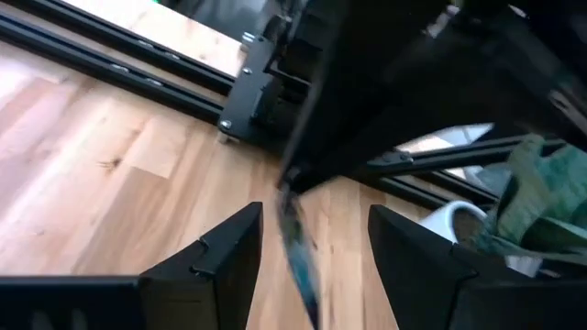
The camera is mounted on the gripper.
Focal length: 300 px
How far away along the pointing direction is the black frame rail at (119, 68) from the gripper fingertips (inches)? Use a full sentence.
Moving straight along its axis, the tool tip reaches the level of the black frame rail at (119, 68) after 9.2 inches.
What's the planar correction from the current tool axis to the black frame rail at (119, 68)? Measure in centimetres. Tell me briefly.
Go 19.8 centimetres to the left and 4.8 centimetres up.
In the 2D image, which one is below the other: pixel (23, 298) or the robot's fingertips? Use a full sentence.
In the 2D image, pixel (23, 298) is below the robot's fingertips.
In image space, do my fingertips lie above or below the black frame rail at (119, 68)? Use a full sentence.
In the image, the fingertips are below the black frame rail at (119, 68).
